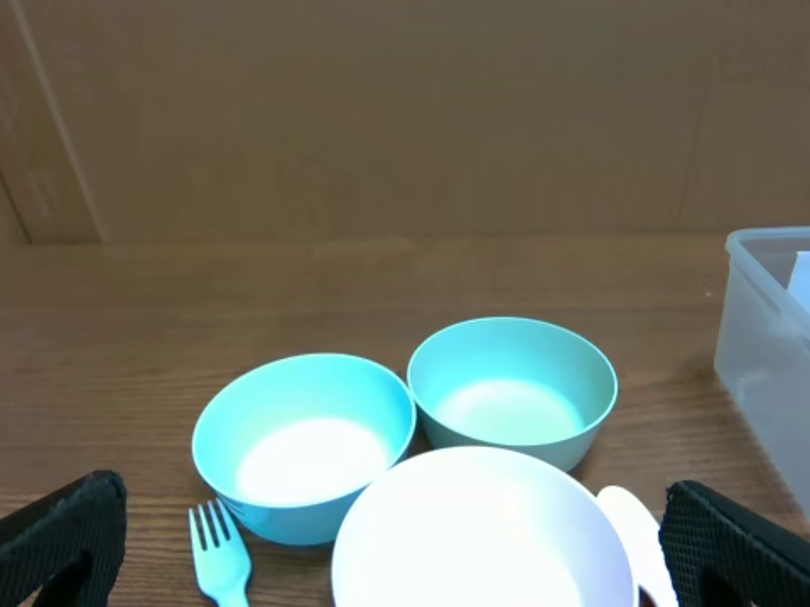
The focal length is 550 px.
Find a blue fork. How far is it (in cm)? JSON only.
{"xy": [221, 558], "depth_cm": 27.0}
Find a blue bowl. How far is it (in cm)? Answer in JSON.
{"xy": [304, 429], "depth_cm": 34.8}
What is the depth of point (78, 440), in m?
0.361
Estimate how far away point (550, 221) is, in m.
0.597
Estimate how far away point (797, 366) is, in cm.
26.8
